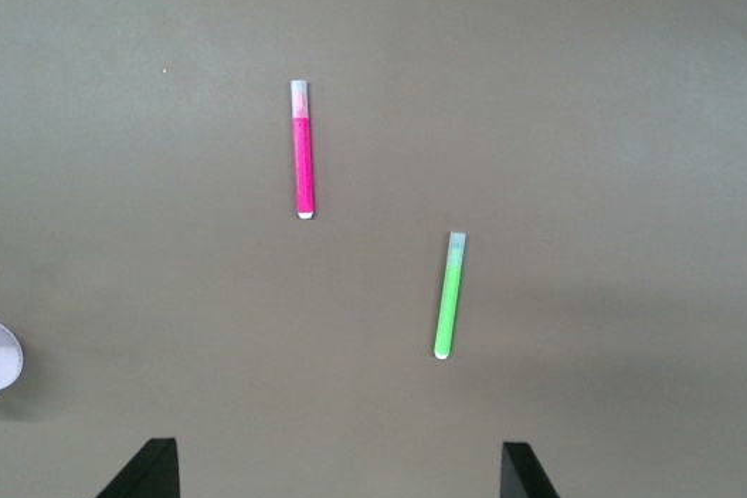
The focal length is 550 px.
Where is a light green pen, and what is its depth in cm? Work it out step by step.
Position in the image: (450, 297)
Endpoints: (441, 359), (458, 231)
Span in pixels = √((458 − 441)² + (359 − 231)²) = 129 px
Physical span ≈ 13.5 cm
Depth = focal length × physical span / span in pixels = 550 × 13.5 / 129 = 57.6 cm
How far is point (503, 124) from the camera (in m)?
0.53
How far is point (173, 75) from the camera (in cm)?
53.4
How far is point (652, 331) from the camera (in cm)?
56.9
